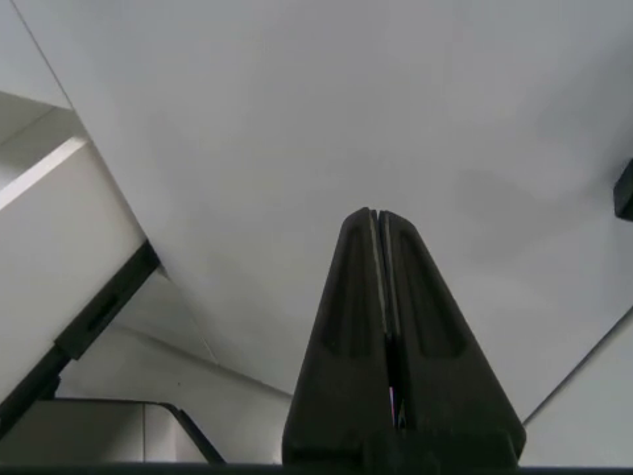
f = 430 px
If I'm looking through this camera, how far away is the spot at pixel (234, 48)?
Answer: 211 mm or so.
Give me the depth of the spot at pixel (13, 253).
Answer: It's roughly 342 mm from the lens.
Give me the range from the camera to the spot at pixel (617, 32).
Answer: Approximately 140 mm.
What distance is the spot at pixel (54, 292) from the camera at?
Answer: I'd say 381 mm.
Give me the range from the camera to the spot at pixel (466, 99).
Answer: Somewhere near 183 mm.
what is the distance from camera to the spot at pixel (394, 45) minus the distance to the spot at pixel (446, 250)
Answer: My estimate is -79 mm.
